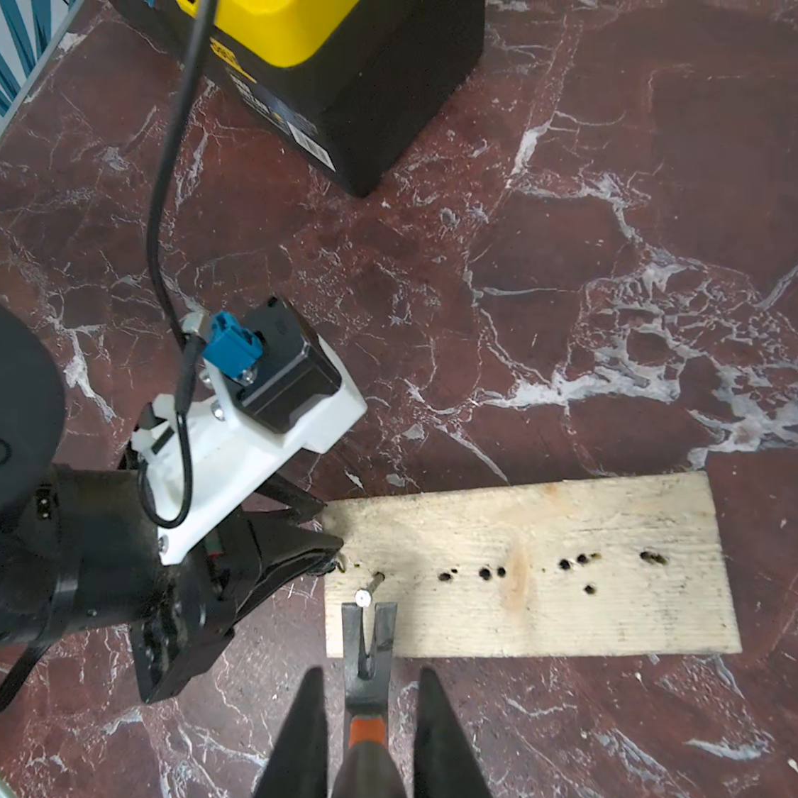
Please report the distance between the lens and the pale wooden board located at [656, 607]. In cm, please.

~23.0 cm

